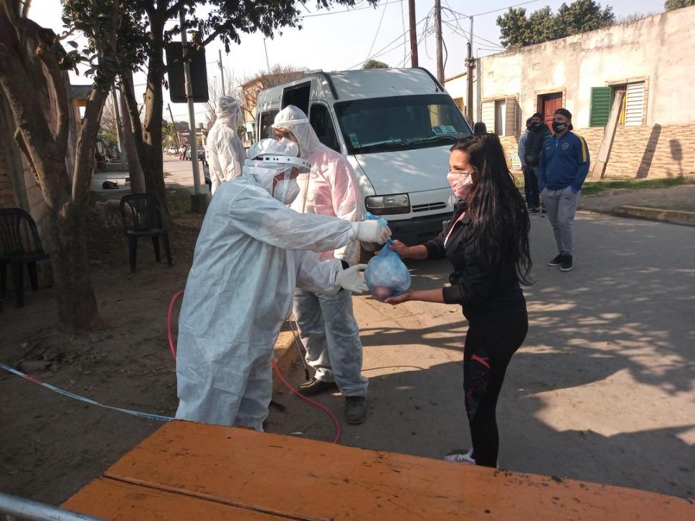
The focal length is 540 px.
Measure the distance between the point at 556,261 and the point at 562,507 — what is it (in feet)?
19.8

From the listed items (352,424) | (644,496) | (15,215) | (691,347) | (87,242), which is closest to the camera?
(644,496)

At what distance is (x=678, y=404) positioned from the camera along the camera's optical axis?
376 centimetres

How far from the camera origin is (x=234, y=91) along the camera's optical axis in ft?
173

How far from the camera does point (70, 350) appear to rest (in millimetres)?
4595

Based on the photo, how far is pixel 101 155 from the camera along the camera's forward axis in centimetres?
2956

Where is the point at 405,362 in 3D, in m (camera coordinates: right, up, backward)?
(0.50, -0.88, -4.66)

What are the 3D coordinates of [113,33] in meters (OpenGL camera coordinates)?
(-1.97, 1.91, -4.57)

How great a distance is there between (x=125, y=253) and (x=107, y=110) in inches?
2038

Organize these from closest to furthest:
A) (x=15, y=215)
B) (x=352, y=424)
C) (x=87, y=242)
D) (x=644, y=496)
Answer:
(x=644, y=496) < (x=352, y=424) < (x=15, y=215) < (x=87, y=242)

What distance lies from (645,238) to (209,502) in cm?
849

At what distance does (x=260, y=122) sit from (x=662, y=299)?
7469 mm

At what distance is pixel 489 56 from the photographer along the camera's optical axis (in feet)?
70.9

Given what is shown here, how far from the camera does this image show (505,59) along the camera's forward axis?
2093 cm

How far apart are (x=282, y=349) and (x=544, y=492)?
335cm

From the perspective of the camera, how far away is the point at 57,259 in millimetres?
4662

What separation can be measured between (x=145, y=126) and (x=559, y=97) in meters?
15.1

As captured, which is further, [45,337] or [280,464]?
[45,337]

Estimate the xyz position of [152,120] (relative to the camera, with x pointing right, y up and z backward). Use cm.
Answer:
(-337, 242, -938)

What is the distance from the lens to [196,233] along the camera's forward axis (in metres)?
9.36

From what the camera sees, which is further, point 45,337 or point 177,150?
point 177,150

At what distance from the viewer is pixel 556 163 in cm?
669
